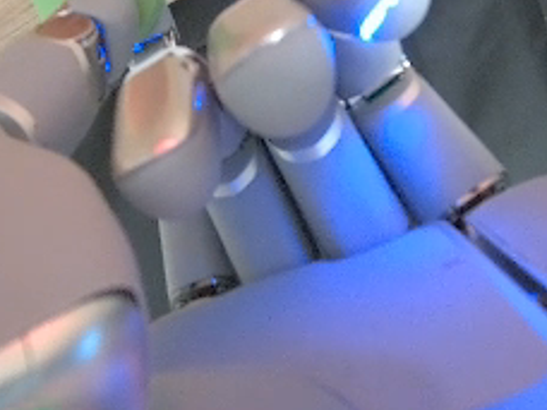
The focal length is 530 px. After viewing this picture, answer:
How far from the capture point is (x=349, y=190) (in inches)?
3.82

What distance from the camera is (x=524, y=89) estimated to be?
47.5 cm

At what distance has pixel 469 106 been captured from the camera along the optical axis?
1.602 feet

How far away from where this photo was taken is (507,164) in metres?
0.488

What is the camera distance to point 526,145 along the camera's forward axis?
48.2 centimetres

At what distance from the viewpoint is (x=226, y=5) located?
53.7 cm

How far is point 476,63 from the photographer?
0.482 m

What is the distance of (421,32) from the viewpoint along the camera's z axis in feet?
1.611
